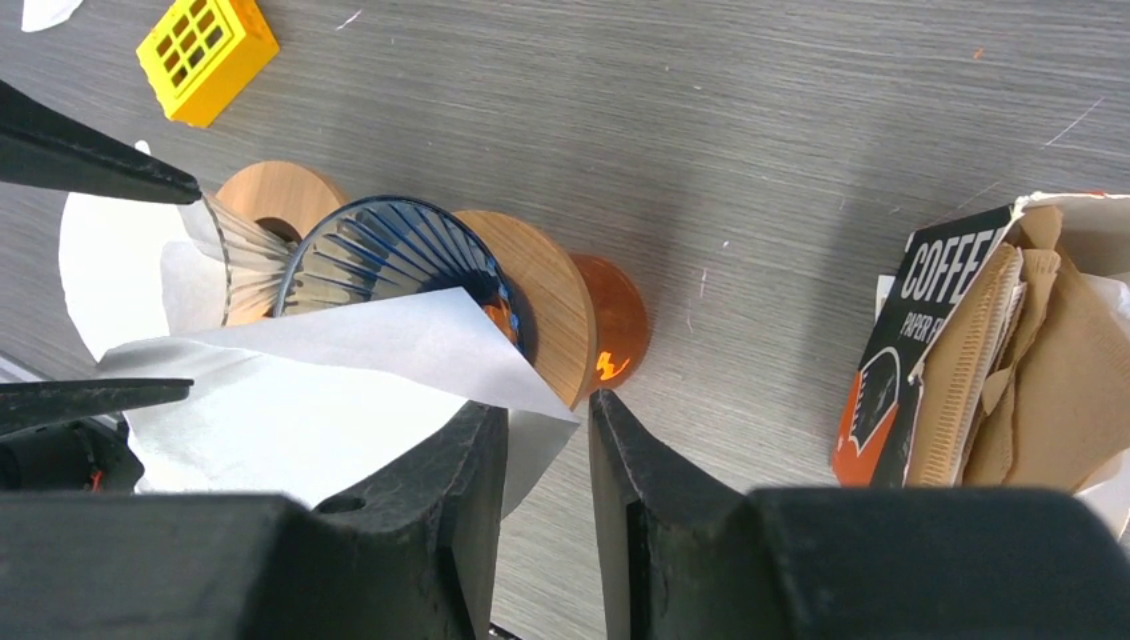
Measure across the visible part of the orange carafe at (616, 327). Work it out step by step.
True size ≈ 7.4 cm
Edges: (605, 259), (625, 380)
Size in the image = √((625 - 605)² + (380 - 259)²) = 123 px
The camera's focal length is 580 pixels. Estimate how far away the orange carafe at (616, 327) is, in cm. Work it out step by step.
Distance from the camera = focal length × true size / size in the image = 580 × 7.4 / 123 = 34.9 cm
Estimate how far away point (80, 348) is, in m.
0.542
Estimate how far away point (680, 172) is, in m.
0.336
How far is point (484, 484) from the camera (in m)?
0.101
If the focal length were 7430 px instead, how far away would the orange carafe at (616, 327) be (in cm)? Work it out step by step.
Distance from the camera = focal length × true size / size in the image = 7430 × 7.4 / 123 = 447.0 cm
